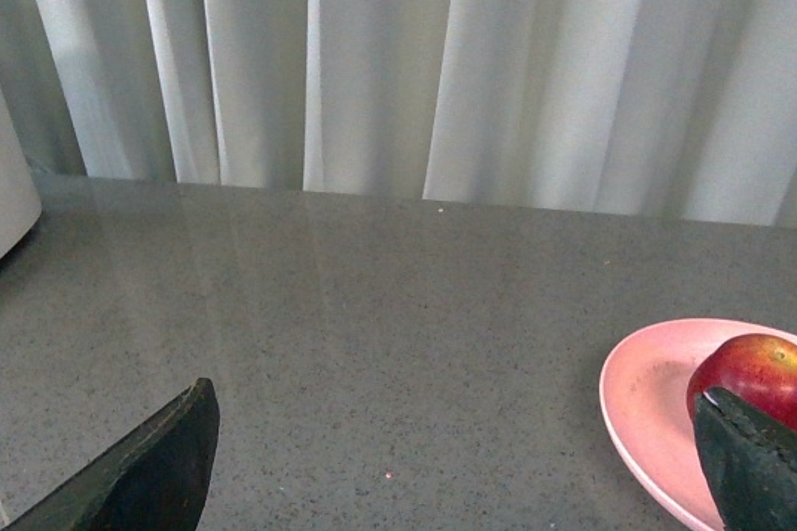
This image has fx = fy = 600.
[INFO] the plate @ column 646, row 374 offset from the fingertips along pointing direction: 28.1 centimeters.
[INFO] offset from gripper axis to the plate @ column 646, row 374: Right by 18.5 centimeters, then down by 22.2 centimeters.
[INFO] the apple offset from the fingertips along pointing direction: 21.5 centimeters.
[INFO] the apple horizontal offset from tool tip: Right by 22.3 centimeters.
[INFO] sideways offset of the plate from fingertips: Right by 18.5 centimeters.
